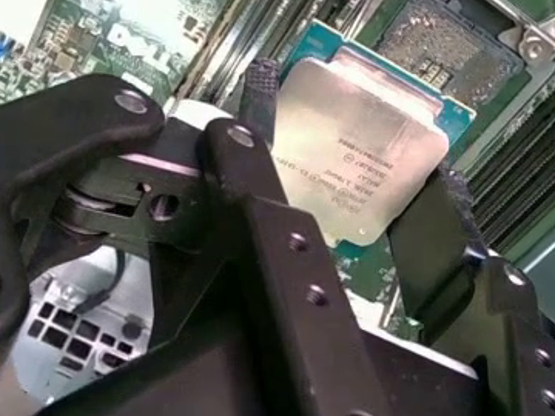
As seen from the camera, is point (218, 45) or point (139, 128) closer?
point (139, 128)

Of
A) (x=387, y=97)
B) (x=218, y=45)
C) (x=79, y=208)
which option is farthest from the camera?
(x=218, y=45)

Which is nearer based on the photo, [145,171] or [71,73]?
[145,171]

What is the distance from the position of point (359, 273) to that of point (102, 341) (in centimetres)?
14.0

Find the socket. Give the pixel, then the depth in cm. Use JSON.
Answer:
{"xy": [464, 40], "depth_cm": 22.3}

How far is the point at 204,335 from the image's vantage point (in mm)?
75

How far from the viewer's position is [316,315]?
75 millimetres

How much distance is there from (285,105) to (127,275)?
0.207 meters

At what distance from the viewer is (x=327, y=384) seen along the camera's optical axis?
0.066 metres

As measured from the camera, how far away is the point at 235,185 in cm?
9.6

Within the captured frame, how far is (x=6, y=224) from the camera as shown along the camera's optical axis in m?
0.071

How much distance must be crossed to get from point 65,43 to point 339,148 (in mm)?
147

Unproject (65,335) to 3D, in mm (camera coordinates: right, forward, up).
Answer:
(-108, 317, -65)

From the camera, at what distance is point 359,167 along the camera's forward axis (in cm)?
14.6

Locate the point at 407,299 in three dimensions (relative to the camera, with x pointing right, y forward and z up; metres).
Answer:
(0.029, 0.137, -0.021)

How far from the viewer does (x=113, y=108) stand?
0.330 feet

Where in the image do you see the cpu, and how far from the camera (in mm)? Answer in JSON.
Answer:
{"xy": [352, 159], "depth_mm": 145}

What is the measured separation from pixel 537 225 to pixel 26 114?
9.22 inches

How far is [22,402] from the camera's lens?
6.5 centimetres
